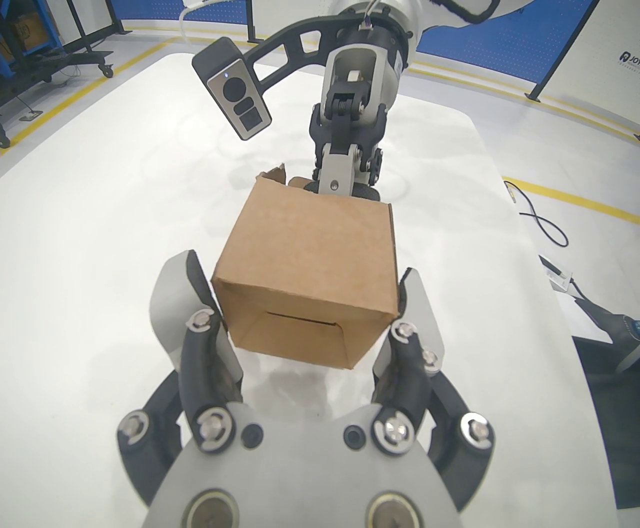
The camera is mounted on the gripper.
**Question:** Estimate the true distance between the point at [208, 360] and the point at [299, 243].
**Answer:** 0.059 m

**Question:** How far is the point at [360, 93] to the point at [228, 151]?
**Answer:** 0.199 m

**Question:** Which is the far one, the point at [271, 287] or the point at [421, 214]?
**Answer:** the point at [421, 214]

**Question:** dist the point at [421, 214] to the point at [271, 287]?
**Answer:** 0.229 m

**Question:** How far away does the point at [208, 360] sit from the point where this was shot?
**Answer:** 0.074 m

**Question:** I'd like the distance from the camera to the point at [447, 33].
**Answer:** 2.079 m

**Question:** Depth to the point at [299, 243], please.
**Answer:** 0.109 m

